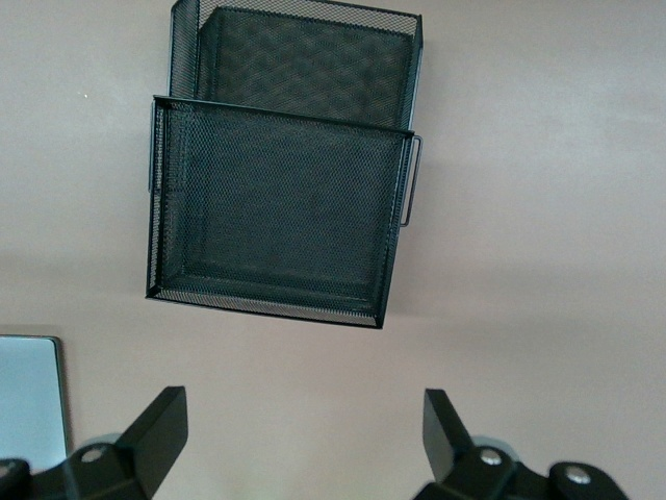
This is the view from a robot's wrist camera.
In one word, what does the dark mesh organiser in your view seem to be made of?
Metal
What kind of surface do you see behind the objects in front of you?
They are on a plain, smooth, pale beige surface.
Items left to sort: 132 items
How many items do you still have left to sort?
132 items
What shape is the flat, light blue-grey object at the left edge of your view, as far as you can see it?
Rectangular with rounded corners
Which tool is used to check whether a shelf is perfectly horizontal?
A spirit level
Less than 40 cm from the camera: is that where the spot at [28, 400] is?
no
Depth reading at pixel [429, 445]?
roughly 13.9 cm
Depth reading at pixel [421, 318]?
roughly 57.0 cm
